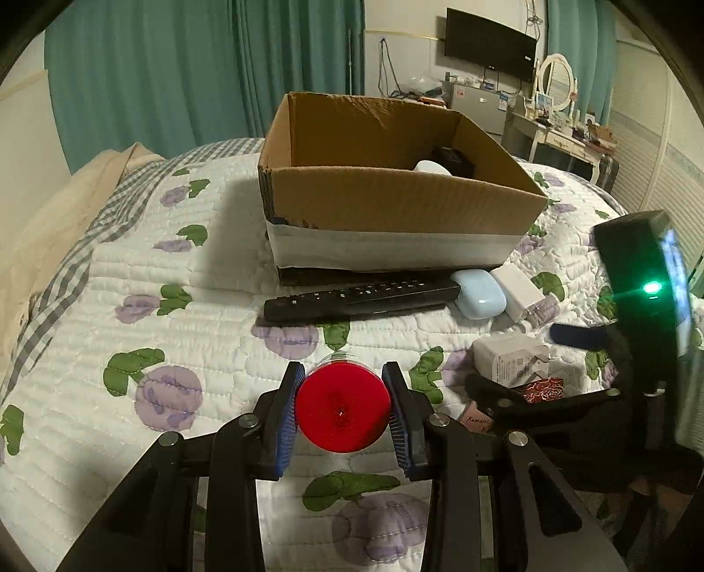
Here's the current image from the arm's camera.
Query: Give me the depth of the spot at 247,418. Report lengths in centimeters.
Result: Approx. 7.7 cm.
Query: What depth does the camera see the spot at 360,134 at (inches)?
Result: Approx. 10.9 in.
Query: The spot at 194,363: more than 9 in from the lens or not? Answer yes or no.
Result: No.
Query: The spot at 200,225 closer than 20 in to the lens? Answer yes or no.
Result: Yes.
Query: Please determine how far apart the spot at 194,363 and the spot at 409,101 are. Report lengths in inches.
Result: Approx. 13.2 in.
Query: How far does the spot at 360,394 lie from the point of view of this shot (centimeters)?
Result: Approx. 9.4 cm.
